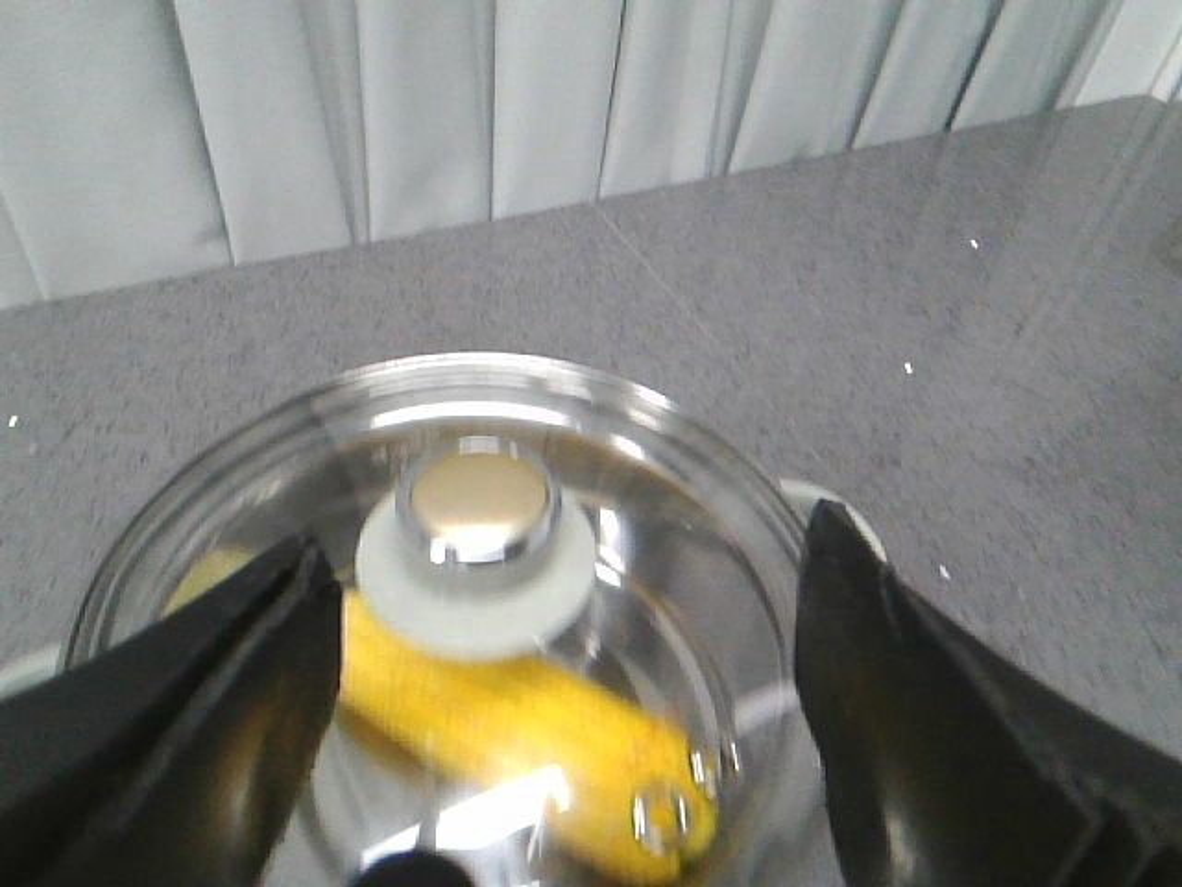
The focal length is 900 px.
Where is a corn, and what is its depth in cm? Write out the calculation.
Location: (490, 725)
Edge pixels: (494, 784), (556, 665)
Apparent size = √((556 - 494)² + (784 - 665)²) = 134 px
Actual size ≈ 4.4 cm
Depth = focal length · actual size / apparent size = 900 · 4.4 / 134 = 29.6 cm
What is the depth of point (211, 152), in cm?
55.8
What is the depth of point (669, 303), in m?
0.638
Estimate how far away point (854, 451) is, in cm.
54.3
